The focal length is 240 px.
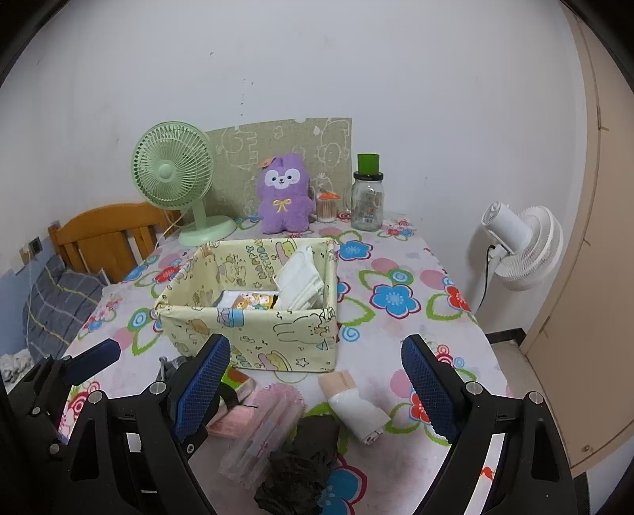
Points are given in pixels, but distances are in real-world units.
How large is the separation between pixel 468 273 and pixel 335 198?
614 mm

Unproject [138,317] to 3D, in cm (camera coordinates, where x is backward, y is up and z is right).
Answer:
(-34.3, -8.1, -31.2)

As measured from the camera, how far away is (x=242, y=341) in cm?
23.3

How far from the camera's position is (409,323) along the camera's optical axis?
0.317m

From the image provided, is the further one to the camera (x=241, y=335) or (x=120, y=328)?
(x=120, y=328)

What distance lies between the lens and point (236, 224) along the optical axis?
65.6cm

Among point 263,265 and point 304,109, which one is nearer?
point 263,265

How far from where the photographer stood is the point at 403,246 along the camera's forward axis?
0.510m

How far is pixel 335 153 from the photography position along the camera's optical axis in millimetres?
614

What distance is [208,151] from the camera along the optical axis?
1.448 feet

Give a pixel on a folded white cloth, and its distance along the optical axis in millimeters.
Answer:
[299,283], 274 millimeters

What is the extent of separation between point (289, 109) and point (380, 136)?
0.849 feet

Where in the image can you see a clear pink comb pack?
(264,426)

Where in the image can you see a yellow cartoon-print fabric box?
[254, 333]

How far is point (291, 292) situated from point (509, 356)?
1.362 metres

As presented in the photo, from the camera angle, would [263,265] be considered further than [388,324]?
Yes

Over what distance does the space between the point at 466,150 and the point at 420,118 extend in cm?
18.0

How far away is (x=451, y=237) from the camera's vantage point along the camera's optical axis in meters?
0.729

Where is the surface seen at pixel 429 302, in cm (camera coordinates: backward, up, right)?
(-35.1, -4.8, 17.8)

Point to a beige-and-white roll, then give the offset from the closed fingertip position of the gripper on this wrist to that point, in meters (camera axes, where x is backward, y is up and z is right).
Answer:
(353, 406), offset (-0.078, -0.093, 0.036)

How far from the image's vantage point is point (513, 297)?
881 millimetres

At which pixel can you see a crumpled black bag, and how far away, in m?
(303, 464), 0.147 m

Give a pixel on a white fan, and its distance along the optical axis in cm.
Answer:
(523, 246), 50.8 cm
